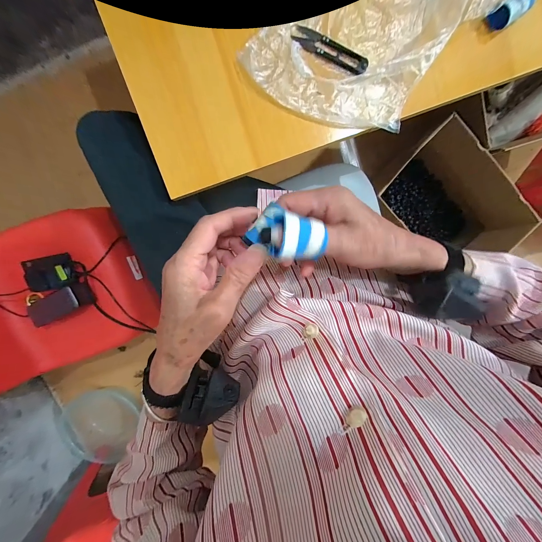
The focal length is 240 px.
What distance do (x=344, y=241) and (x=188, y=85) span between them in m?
0.311

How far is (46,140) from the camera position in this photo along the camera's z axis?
83.5cm

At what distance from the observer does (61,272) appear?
51.4 centimetres

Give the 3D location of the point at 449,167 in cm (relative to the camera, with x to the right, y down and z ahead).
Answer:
(52.4, -30.5, 69.6)

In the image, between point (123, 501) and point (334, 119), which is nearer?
point (123, 501)

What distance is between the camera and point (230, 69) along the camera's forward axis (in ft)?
1.024

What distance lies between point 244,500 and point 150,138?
0.399 meters

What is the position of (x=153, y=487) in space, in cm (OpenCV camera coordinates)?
(-11.4, 21.1, 23.1)

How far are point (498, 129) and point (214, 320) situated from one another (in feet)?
3.123

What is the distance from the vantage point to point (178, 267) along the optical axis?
0.167 meters

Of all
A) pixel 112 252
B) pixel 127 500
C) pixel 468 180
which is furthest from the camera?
pixel 468 180

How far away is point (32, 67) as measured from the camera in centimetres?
74.1

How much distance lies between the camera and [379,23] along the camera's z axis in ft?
0.993

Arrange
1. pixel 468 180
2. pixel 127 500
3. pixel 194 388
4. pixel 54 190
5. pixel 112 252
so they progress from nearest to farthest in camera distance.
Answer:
pixel 194 388, pixel 127 500, pixel 112 252, pixel 468 180, pixel 54 190

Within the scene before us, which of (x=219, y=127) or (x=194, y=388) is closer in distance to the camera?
(x=194, y=388)

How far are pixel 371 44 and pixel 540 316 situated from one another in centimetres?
36.6

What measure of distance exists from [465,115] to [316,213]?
64.9 cm

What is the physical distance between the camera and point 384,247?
0.617 feet

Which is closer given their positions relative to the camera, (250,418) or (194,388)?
(250,418)

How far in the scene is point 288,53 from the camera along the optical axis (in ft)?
1.004

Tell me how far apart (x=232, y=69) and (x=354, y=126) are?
0.178 m

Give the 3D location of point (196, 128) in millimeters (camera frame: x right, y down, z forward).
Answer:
(-103, -196, 325)

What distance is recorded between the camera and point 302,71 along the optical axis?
30.5cm
